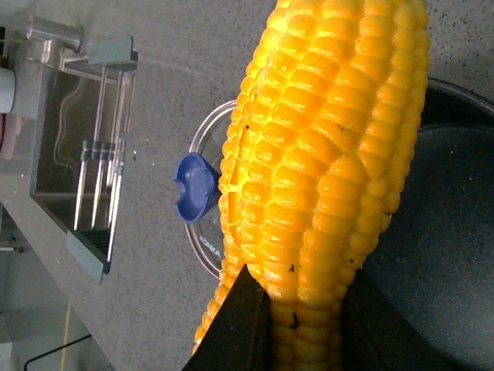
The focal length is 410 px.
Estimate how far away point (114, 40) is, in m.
0.653
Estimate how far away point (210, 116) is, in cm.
41.7
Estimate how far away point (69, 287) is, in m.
0.755
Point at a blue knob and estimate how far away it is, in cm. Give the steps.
Pixel: (197, 177)
Endpoints: (197, 154), (197, 221)
Apparent size = 221 - 154 = 67 px
Real size ~ 5.6 cm
Distance from the camera = focal length * real size / apparent size = 410 * 5.6 / 67 = 34.3 cm
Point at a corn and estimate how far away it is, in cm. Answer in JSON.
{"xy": [325, 120], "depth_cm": 8.1}
